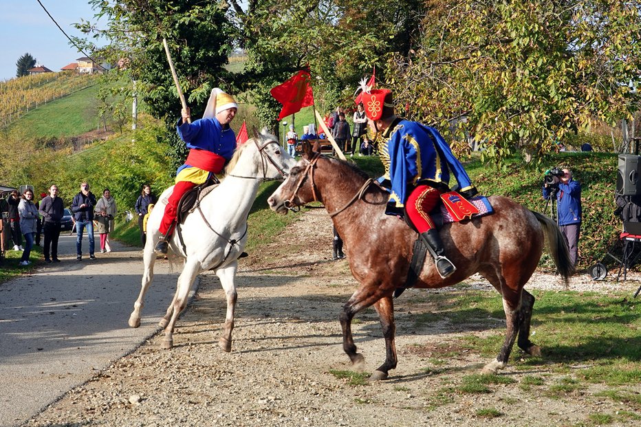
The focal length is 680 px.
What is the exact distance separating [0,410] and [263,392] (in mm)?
2333

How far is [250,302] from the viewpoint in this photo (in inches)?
477

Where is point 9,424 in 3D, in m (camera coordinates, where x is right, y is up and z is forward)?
(-2.54, -1.73, 5.59)

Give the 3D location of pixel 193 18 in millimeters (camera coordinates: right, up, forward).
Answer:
(-3770, 5782, 20297)

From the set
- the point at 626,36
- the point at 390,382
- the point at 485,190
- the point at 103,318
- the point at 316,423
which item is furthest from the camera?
the point at 485,190

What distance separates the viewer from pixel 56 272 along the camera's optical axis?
53.9 feet

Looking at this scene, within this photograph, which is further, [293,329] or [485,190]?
[485,190]

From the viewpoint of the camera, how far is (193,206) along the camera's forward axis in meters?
8.82

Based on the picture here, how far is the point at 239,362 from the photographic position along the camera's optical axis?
7.86 m

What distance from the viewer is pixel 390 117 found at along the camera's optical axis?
7.27 m

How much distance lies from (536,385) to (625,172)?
7.80 meters

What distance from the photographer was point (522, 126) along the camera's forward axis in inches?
605

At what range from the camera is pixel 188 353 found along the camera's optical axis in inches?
324

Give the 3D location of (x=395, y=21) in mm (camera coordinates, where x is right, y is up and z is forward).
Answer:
(3150, 8027, 28578)

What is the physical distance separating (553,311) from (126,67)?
54.1ft

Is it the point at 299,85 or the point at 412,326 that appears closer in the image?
the point at 412,326

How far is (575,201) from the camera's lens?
48.0ft

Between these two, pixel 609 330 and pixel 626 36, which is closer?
pixel 609 330

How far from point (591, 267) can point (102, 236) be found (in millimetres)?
14949

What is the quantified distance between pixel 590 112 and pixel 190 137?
1008 cm

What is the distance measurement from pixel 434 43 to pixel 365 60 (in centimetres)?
253

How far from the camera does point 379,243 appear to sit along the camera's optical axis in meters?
7.04

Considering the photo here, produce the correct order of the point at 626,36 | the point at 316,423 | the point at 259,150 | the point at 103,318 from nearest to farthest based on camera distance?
the point at 316,423
the point at 259,150
the point at 103,318
the point at 626,36
